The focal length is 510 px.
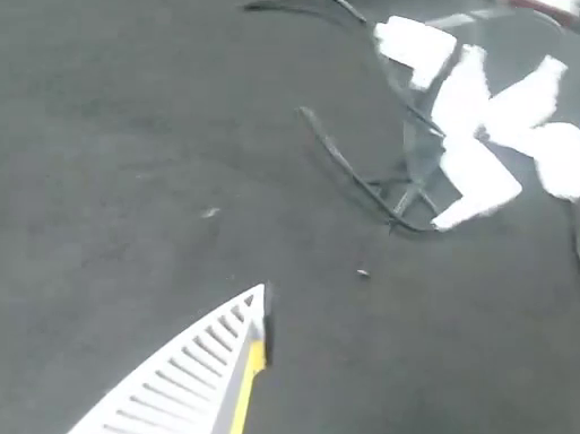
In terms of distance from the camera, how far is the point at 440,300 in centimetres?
30.9

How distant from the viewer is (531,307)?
0.318 meters

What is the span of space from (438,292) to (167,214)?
169 mm

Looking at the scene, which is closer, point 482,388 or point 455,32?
point 482,388

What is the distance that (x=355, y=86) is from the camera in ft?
1.251

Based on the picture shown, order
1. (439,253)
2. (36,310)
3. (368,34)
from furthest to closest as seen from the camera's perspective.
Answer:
(368,34) > (439,253) > (36,310)

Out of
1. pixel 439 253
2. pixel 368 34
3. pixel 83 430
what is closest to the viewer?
pixel 83 430

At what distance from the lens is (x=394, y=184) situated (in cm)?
34.4

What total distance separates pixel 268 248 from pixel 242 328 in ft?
0.641

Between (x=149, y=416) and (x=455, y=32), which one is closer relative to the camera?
(x=149, y=416)

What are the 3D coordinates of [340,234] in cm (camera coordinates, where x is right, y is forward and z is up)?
(3.2, 31.9, -1.1)

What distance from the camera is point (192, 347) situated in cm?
10.4

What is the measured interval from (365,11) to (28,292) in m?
0.324

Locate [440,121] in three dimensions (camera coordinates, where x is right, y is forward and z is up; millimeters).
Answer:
(111, 378, 71)

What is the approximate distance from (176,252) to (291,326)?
0.077m

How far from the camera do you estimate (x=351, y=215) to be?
1.073 feet

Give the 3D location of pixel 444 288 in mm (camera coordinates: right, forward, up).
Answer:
(95, 314, -44)

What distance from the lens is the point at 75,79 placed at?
341mm

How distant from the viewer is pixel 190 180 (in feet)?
1.048

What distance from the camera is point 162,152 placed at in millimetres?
326

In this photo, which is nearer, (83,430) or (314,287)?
(83,430)

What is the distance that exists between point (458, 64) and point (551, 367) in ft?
0.783

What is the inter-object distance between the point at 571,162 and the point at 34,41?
379 mm
